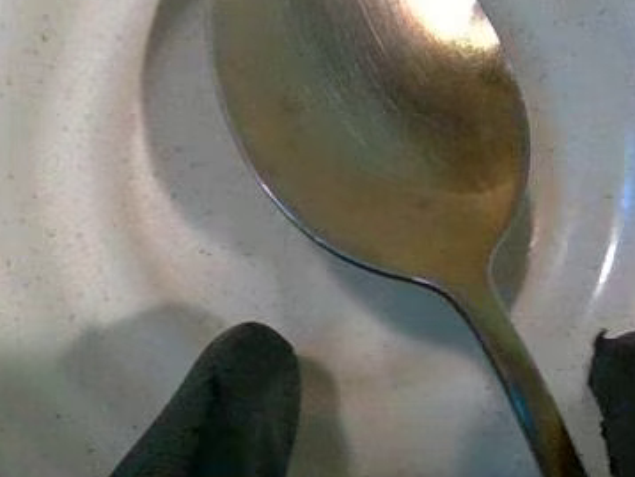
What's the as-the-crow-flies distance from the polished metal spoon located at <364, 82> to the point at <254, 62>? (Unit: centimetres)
About 1.6 cm
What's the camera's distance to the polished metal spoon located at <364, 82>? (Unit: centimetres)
About 10.6 cm
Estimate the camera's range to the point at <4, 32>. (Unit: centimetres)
About 10.9 cm
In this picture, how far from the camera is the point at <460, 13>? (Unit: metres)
About 0.109 m
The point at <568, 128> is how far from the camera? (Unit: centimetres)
About 11.3 cm
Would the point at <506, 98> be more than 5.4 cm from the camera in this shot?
Yes
